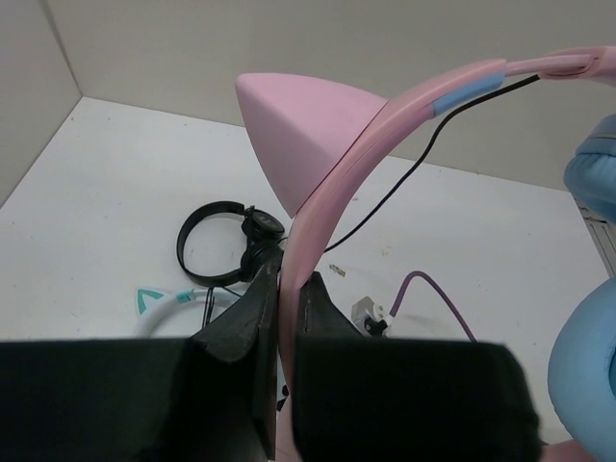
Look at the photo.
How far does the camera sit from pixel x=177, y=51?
Roughly 66.6 cm from the viewpoint.
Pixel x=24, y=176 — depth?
Close to 62.7 cm.
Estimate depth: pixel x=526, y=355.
Roughly 60.5 cm from the viewpoint.
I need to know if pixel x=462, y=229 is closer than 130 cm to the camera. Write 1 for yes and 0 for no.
1
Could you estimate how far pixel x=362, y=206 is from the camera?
Close to 72.8 cm.
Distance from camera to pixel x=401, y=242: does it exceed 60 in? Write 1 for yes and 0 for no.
0
